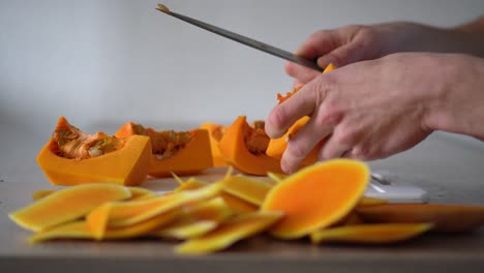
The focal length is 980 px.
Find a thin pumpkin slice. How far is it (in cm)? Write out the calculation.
Location: (108, 234)
Edges: (30, 237), (175, 217)
Size in the image = √((175 - 30)² + (237 - 217)²) = 146 px
True size ≈ 9.6 cm
Distance from the camera = focal length × true size / size in the image = 980 × 9.6 / 146 = 64.4 cm
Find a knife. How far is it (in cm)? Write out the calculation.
Location: (243, 39)
Edges: (156, 8), (322, 68)
Size in the image = √((322 - 156)² + (68 - 8)²) = 177 px
True size ≈ 17.8 cm
Distance from the camera = focal length × true size / size in the image = 980 × 17.8 / 177 = 98.6 cm
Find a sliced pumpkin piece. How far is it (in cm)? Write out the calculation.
Location: (145, 208)
Edges: (89, 222), (220, 189)
Size in the image = √((220 - 89)² + (222 - 189)²) = 135 px
True size ≈ 9.0 cm
Distance from the camera = focal length × true size / size in the image = 980 × 9.0 / 135 = 65.3 cm
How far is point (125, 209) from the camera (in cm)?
66.3
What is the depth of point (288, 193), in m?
0.668
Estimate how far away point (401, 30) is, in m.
1.152
